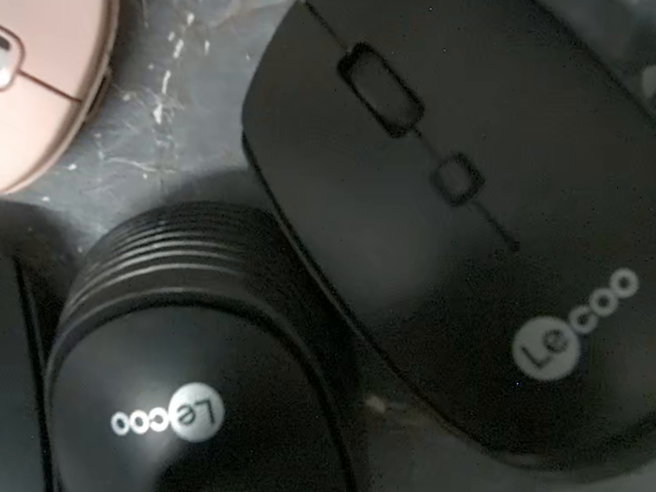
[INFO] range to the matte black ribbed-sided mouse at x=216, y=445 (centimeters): 10.2
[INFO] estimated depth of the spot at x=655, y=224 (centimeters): 8.5
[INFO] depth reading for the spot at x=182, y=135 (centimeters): 12.3
